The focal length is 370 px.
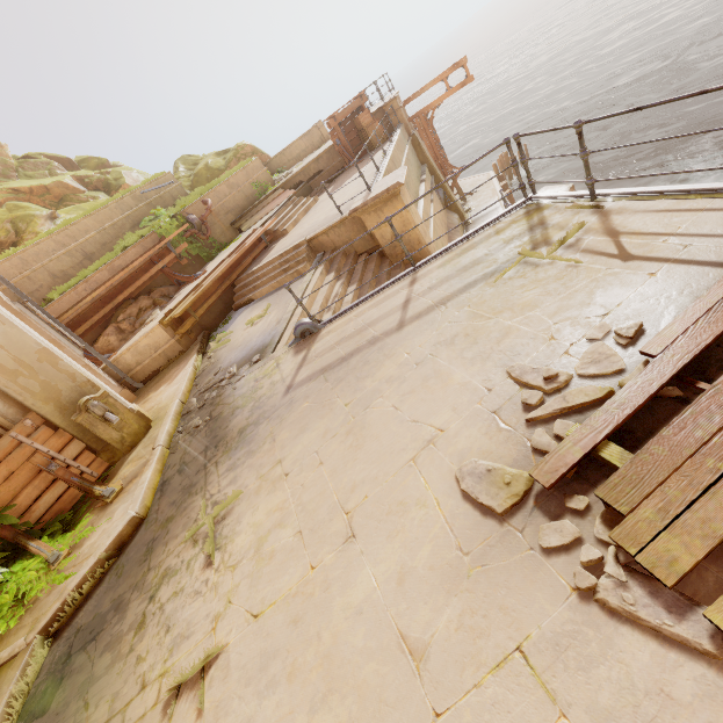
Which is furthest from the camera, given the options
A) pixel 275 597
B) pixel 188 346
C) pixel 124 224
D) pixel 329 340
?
pixel 124 224

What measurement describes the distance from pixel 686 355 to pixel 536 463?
4.22 feet

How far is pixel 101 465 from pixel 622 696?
8154mm

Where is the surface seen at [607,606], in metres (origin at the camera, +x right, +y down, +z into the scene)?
(1.31, 1.30, 1.95)

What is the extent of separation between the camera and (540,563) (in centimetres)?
227

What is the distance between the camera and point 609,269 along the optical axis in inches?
149

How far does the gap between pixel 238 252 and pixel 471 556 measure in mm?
11576

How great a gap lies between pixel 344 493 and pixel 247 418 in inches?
112

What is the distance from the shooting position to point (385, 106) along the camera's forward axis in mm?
17597

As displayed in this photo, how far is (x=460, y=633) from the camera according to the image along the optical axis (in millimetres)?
2242

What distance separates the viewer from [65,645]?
4.29 m

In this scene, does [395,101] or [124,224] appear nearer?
[124,224]

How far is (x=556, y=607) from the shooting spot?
2074 millimetres

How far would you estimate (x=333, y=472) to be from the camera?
3.89 m

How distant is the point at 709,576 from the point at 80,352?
11.5m

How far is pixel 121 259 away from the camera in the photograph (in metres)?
12.4

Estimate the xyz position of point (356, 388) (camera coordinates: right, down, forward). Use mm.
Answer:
(-55, 345, 4795)

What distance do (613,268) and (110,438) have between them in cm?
830

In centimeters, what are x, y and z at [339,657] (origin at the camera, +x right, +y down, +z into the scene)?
(-15, 203, 253)

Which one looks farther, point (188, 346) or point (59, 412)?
point (188, 346)

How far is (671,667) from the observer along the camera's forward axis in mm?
1687

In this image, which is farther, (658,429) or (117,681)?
(117,681)

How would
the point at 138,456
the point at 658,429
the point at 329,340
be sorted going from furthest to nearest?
the point at 138,456 > the point at 329,340 > the point at 658,429
